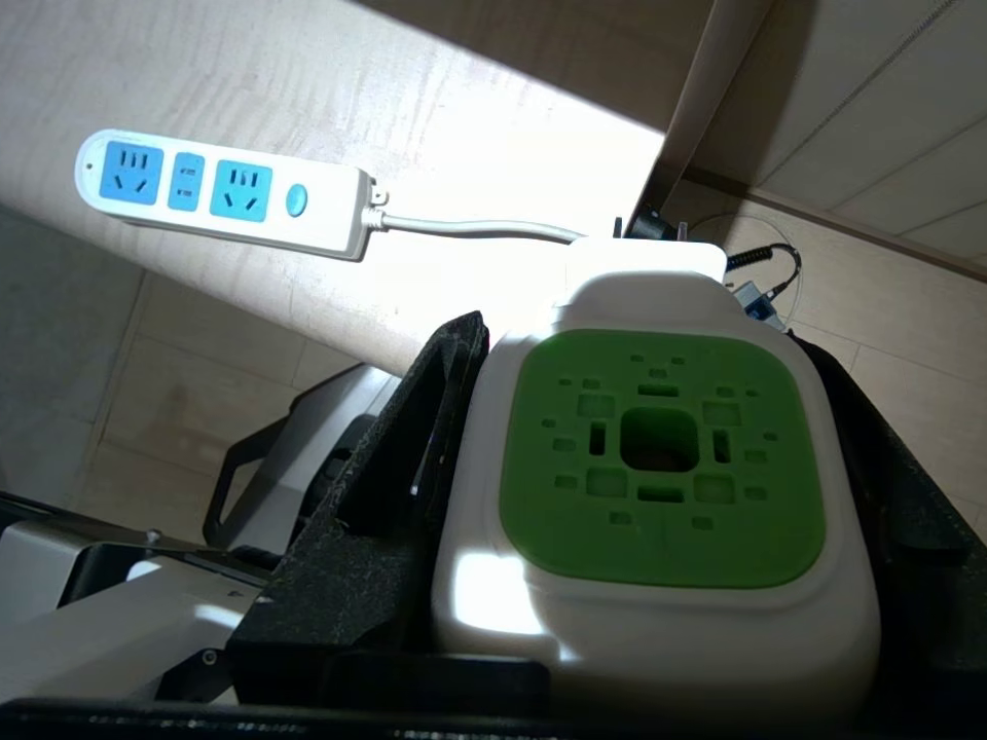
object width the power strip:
53mm
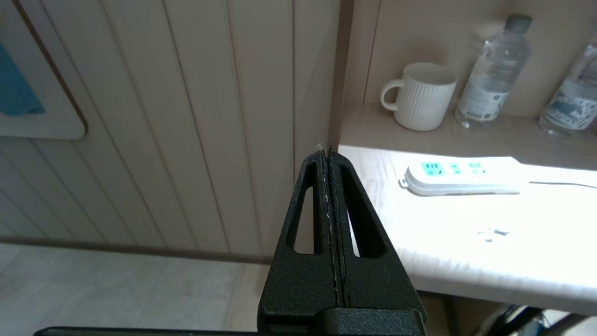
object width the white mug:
106mm
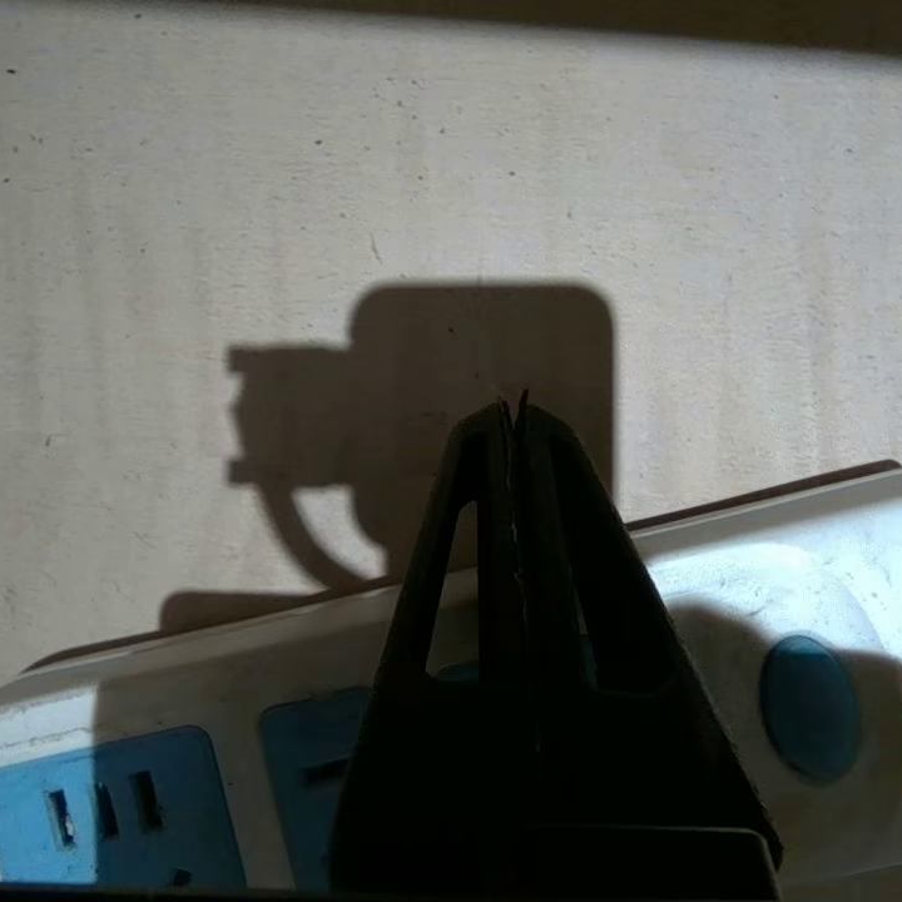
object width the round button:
13mm
